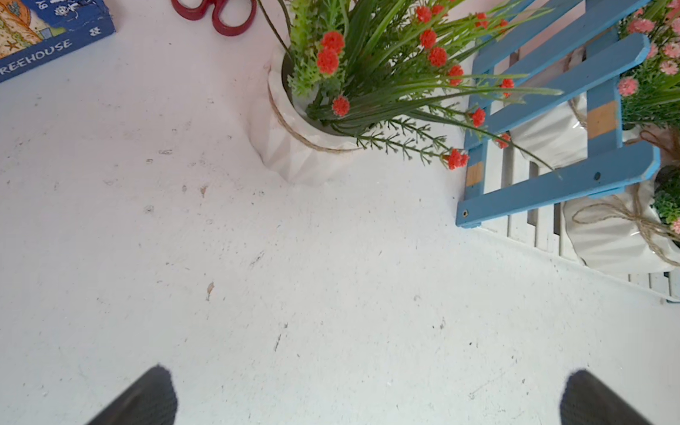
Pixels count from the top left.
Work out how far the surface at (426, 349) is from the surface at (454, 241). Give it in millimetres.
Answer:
roughly 87 mm
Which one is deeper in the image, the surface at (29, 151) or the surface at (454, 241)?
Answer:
the surface at (454, 241)
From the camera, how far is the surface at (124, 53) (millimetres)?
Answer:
roughly 278 mm
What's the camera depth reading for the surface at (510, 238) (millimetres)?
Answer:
roughly 349 mm
